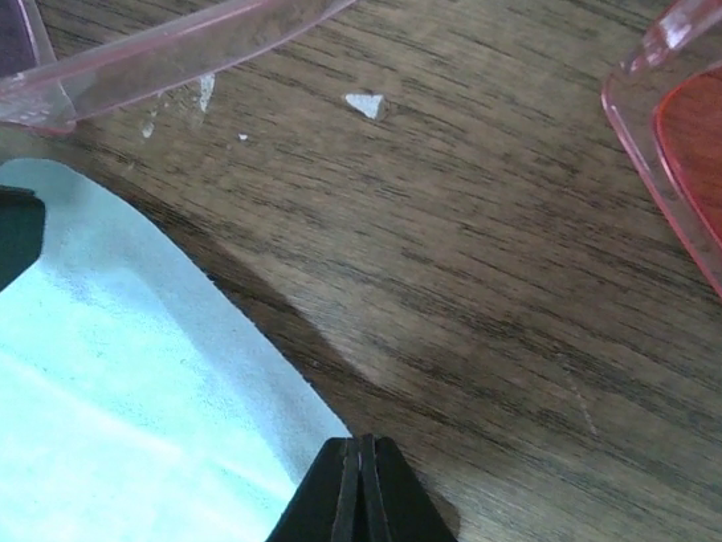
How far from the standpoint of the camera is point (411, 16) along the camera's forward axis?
107 mm

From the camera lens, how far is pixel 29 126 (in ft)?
0.408

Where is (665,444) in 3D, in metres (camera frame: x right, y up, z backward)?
(0.062, -0.036, -0.106)

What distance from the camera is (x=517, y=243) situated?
0.107m

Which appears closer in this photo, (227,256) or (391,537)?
(391,537)

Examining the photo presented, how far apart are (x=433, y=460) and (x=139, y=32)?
0.118 m

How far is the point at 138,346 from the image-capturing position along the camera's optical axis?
0.123 meters

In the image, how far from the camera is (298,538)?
59 millimetres

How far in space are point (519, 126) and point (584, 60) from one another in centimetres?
1.7

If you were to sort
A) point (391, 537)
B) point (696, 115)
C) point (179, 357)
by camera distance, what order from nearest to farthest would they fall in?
point (391, 537), point (696, 115), point (179, 357)

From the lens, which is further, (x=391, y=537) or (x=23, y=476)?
(x=23, y=476)

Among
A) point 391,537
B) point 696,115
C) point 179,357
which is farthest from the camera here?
point 179,357

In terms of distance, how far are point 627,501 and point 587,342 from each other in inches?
1.38

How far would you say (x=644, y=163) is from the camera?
0.333ft

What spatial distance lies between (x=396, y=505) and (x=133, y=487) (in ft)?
0.295

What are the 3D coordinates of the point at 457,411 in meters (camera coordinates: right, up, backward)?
(0.021, -0.031, -0.112)

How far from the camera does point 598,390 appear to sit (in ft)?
0.351

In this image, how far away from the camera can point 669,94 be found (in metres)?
0.100

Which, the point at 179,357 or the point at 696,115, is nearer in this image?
the point at 696,115

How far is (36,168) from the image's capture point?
0.122 meters

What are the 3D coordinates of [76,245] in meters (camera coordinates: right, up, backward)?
(-0.068, 0.006, -0.122)

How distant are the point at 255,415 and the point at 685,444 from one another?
0.092m

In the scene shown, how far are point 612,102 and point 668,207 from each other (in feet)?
0.076
